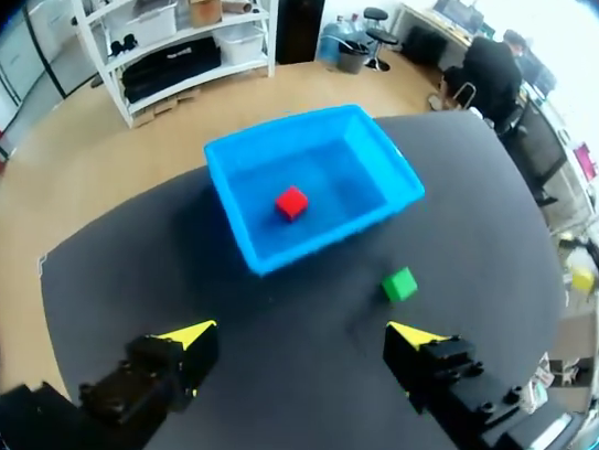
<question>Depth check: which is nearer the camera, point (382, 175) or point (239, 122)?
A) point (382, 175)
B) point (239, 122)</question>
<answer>A</answer>
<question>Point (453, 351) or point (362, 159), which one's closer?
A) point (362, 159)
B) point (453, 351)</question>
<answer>B</answer>
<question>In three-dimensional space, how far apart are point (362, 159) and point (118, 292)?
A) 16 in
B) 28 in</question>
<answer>A</answer>
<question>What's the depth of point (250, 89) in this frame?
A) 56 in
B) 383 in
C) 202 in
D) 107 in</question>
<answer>A</answer>
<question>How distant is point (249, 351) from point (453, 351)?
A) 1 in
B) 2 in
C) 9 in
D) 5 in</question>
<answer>C</answer>
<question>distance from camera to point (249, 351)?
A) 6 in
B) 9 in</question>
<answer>B</answer>
